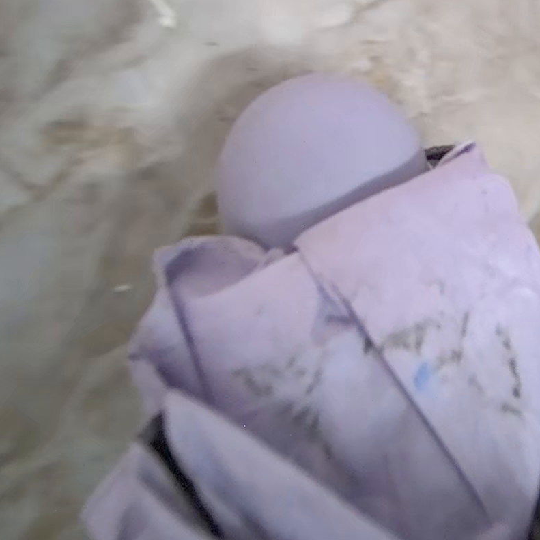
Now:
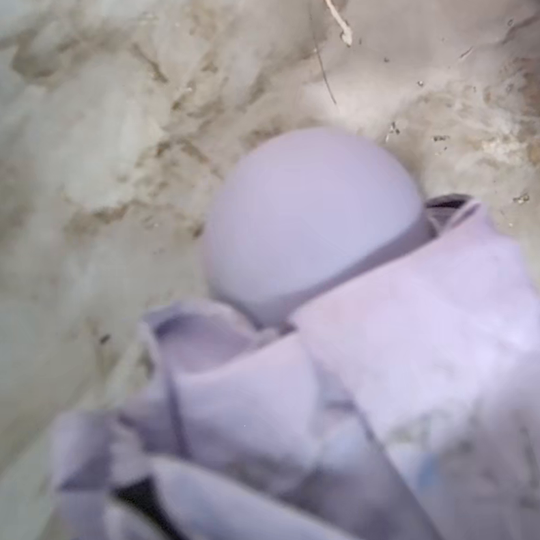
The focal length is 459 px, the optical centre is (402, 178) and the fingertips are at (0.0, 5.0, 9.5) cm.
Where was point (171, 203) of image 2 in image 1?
out of view
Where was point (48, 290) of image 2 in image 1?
out of view
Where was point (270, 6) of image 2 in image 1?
out of view
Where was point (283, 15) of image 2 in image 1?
out of view
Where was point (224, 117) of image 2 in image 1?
[16, 106]
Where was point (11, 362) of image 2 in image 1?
out of view
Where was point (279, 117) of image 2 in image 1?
[84, 106]
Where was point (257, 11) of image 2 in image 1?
out of view
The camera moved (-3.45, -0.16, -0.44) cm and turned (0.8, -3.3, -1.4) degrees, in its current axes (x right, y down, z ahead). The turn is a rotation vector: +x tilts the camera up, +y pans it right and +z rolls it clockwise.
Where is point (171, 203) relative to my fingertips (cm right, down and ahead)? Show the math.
In image 1: out of view, so can't triangulate
Estimated depth ≈ 10.1 cm
Right of the camera = (x − centre x) × depth / focal length = (171 − 402) × 10.1 / 459 = -5.1 cm
Down from the camera = (y − centre y) × depth / focal length = (203 − 178) × 10.1 / 459 = 0.6 cm
From the fingertips = (right, down, depth) − fingertips = (-5.1, 0.6, 10.1) − (0.0, 5.0, 9.5) = (-5.1, -4.4, 0.6) cm
If I closed now, would that point be between the fingertips? no
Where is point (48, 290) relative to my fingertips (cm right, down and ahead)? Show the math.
In image 1: out of view, so can't triangulate
Estimated depth ≈ 9.2 cm
Right of the camera ≈ -7.1 cm
Down from the camera ≈ 2.1 cm
From the fingertips = (right, down, depth) − fingertips = (-7.1, 2.1, 9.2) − (0.0, 5.0, 9.5) = (-7.1, -2.9, -0.3) cm
If I closed now, would that point be between the fingertips? no
